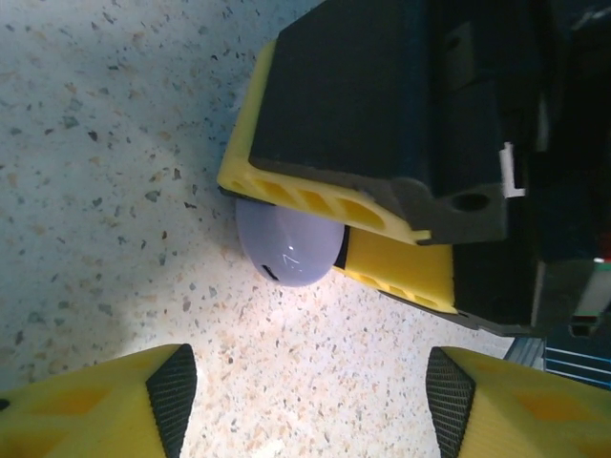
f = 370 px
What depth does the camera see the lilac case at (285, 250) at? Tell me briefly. About 11.3 centimeters.
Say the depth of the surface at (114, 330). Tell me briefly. 9.8 centimeters, roughly.
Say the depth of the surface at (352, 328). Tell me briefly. Approximately 18.0 centimeters.
